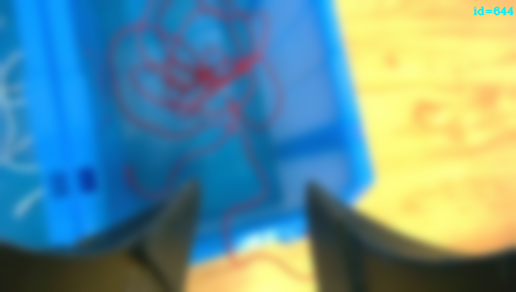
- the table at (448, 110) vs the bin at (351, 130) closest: The bin
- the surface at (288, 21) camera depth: 209mm
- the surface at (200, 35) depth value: 259mm
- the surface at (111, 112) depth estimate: 200mm
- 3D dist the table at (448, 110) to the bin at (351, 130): 259mm
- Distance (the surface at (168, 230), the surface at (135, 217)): 12mm
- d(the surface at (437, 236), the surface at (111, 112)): 349mm
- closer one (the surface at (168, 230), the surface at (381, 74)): The surface at (168, 230)
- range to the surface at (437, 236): 321mm
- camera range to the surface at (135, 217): 93mm
